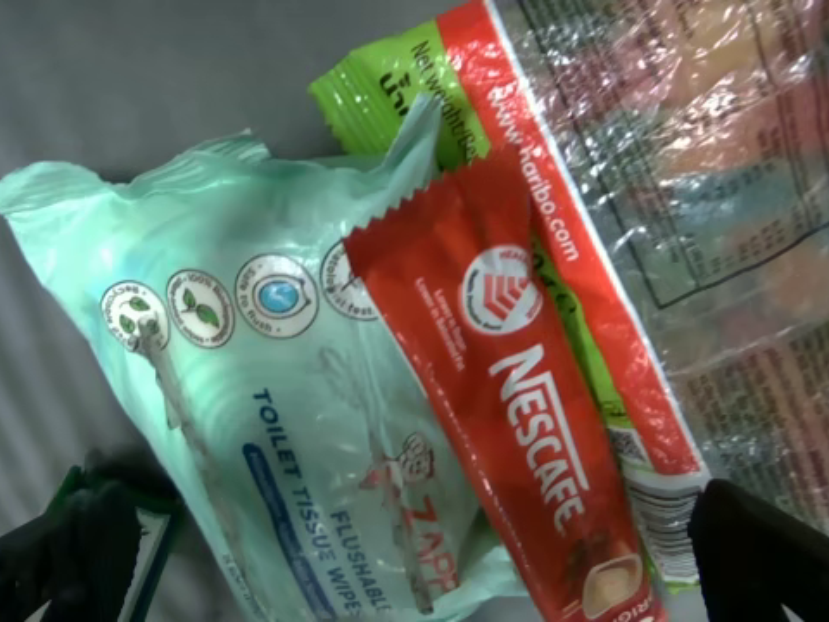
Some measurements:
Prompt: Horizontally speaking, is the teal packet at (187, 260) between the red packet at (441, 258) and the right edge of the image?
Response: no

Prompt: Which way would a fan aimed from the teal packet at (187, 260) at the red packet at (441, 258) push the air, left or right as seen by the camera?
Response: right

